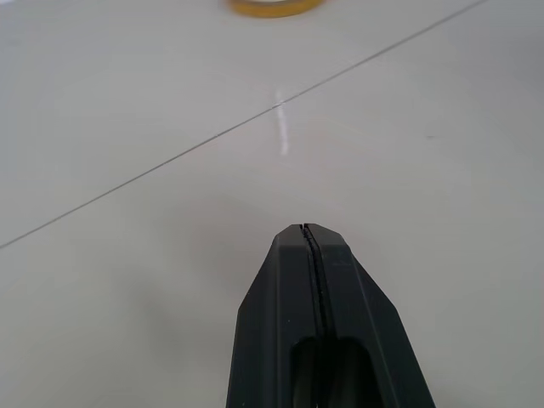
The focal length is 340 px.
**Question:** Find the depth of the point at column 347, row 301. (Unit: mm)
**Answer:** 63 millimetres

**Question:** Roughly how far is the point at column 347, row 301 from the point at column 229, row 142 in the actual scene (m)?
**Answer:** 0.183 metres

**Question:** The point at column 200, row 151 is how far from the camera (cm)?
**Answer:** 22.6 centimetres

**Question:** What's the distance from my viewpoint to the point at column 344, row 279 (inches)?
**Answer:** 2.6 inches

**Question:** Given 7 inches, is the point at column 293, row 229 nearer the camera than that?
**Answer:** yep

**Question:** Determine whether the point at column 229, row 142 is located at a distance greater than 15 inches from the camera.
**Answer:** nope

